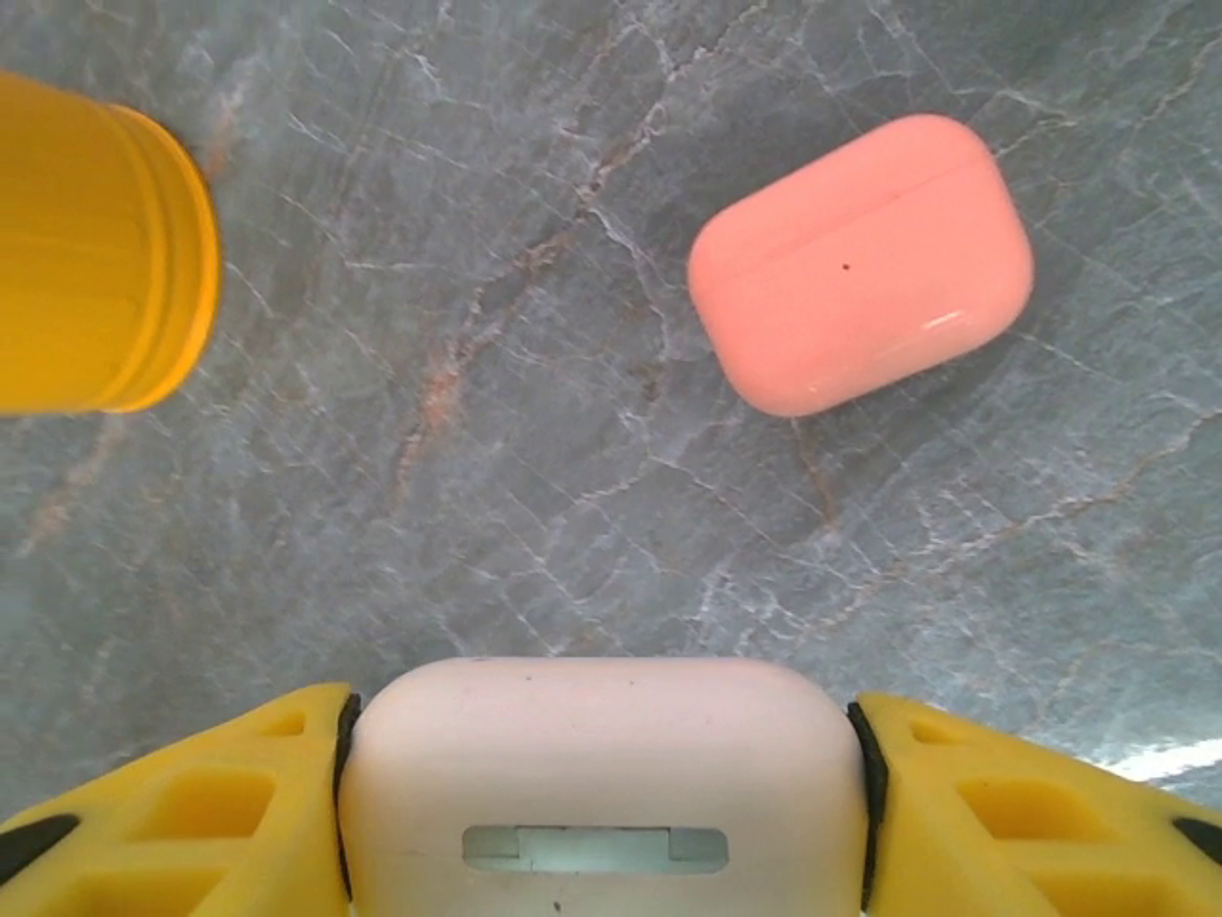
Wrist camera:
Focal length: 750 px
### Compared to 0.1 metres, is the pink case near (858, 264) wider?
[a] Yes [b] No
[b] No

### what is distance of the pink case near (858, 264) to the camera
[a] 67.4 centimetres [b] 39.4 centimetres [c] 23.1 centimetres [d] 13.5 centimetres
[d] 13.5 centimetres

